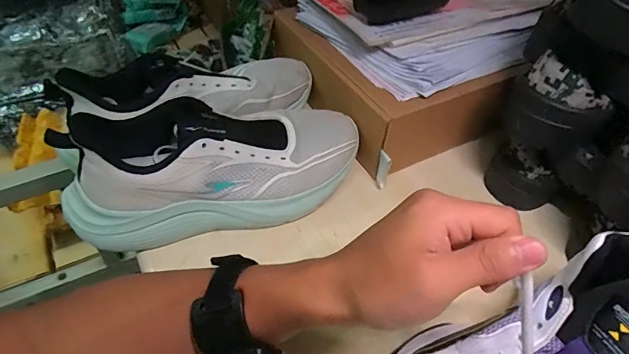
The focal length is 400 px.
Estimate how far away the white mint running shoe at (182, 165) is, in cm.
38.1
